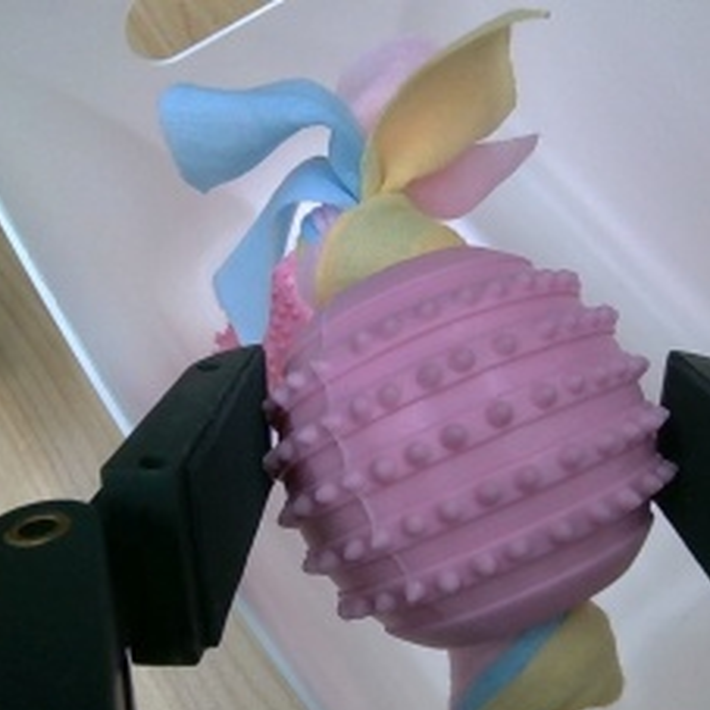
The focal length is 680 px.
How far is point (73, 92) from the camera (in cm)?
20.4
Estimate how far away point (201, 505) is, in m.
0.073
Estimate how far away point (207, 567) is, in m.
0.074
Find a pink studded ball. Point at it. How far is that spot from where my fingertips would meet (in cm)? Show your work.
Where the fingertips would meet: at (462, 414), depth ≈ 11.2 cm
Pink studded ball: at (467, 461), depth ≈ 7.9 cm
Forward = object depth - fingertip depth = 7.9 - 11.2 = -3.3 cm
Right of the fingertips ≈ -0.2 cm
Down from the fingertips ≈ 0.4 cm
Straight-line distance = √(forward² + right² + down²) = √((-3.3)² + (-0.2)² + 0.4²) = 3.3 cm
